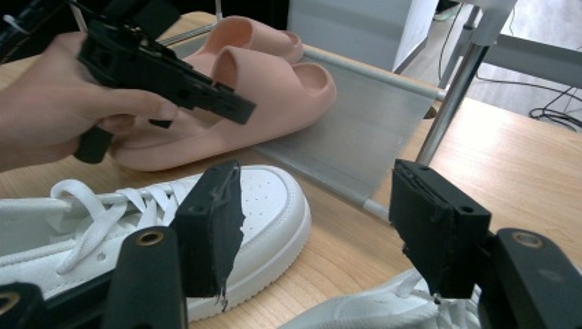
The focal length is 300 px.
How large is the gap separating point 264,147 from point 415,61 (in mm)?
2044

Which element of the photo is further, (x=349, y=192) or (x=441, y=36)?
(x=441, y=36)

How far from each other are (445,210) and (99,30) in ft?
0.740

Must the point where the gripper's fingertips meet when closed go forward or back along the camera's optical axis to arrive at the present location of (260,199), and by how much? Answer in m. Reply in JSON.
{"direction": "forward", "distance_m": 0.101}

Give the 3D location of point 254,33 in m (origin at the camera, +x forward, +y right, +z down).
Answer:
(0.404, -0.048, -0.177)

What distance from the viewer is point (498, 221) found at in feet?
0.922

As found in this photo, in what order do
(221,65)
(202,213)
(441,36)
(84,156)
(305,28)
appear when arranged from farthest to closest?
(441,36), (305,28), (221,65), (84,156), (202,213)

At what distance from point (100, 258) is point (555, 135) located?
0.510 meters

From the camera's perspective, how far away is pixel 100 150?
0.806 ft

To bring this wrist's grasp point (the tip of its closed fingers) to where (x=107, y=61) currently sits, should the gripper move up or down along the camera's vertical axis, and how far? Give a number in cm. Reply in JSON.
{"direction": "up", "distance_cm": 7.6}

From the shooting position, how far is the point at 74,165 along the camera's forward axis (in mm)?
307

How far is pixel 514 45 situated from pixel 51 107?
1.742m

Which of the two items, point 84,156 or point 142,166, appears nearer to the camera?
point 84,156

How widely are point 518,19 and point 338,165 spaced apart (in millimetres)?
3309

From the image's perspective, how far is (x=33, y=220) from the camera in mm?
164

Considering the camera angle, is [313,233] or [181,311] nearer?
[181,311]

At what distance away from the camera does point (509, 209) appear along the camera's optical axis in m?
0.293

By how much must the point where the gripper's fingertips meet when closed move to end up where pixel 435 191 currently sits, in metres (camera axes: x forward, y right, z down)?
(-0.034, 0.030, 0.001)

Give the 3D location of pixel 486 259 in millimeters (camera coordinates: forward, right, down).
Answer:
(68, 45, 22)

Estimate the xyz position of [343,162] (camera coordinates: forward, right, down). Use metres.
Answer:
(0.326, 0.058, -0.001)

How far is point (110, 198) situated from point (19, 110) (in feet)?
0.288

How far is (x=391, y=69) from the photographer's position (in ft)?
5.624

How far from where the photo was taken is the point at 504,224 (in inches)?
10.97

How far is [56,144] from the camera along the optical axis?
216 mm

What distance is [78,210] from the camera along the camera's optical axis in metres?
0.165

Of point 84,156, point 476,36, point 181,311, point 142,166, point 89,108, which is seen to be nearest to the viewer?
point 181,311

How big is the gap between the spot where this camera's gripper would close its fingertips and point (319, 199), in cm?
18.0
